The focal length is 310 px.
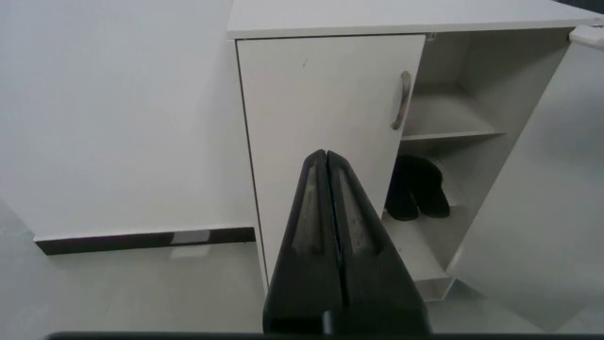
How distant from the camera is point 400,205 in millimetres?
731

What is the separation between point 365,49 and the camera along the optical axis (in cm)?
43.9

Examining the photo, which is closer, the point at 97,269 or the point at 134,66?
the point at 134,66

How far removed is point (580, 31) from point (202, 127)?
78.5cm

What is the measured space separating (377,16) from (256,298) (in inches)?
32.28

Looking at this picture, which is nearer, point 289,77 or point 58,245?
point 289,77

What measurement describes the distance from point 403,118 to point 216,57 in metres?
0.441

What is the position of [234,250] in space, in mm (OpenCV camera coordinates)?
(-230, 264, 1056)

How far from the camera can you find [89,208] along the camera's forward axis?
3.038 feet

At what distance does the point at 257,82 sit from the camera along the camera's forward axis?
0.450 metres

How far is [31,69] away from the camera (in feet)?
2.169

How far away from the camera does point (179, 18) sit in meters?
0.634

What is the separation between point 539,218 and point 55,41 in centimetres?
109.3

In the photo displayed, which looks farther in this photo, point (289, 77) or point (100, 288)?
point (100, 288)

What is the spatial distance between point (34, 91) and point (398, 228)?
1.022 m

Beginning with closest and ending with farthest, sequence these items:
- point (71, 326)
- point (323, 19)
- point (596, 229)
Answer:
point (323, 19) → point (596, 229) → point (71, 326)

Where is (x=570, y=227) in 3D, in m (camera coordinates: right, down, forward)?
(0.552, 0.108, 0.619)

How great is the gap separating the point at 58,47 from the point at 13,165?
0.387 metres

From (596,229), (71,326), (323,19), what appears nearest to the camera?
(323,19)

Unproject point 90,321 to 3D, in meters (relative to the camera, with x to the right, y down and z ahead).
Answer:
(-0.609, 0.425, 0.872)

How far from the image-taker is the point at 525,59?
1.924 ft

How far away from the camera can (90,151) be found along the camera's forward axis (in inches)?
31.63

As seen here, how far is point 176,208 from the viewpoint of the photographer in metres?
0.967
